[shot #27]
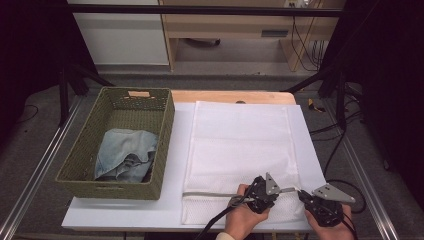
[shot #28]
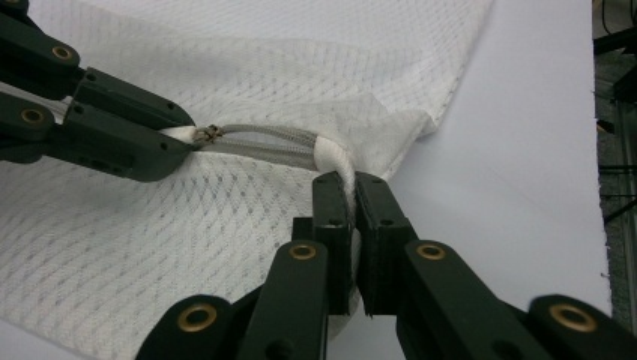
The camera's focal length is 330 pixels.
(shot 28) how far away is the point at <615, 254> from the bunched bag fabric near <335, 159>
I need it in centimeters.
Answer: 105.7
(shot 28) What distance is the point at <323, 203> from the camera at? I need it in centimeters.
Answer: 8.4
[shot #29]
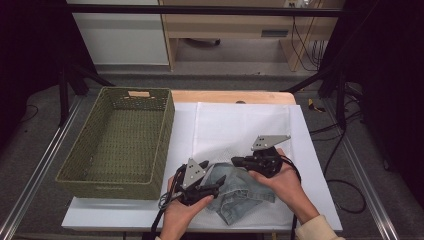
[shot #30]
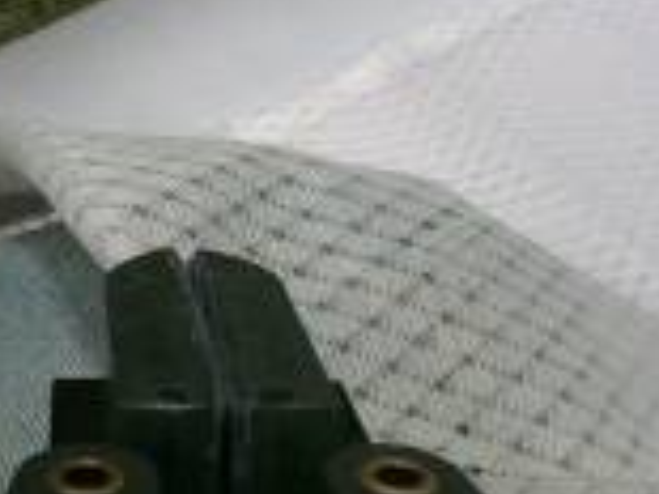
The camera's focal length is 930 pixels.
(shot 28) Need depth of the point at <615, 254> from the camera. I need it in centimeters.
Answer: 82.5
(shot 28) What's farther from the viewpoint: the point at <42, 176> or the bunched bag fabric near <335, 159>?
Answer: point at <42, 176>
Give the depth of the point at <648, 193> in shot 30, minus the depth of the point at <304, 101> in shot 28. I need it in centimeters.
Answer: 11.5
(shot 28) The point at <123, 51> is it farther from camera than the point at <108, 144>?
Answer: yes
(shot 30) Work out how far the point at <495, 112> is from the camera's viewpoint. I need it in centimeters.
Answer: 30.9
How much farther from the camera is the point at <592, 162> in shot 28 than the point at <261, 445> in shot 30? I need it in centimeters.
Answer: 9.3
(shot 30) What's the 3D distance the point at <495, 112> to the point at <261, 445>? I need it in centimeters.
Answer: 24.4
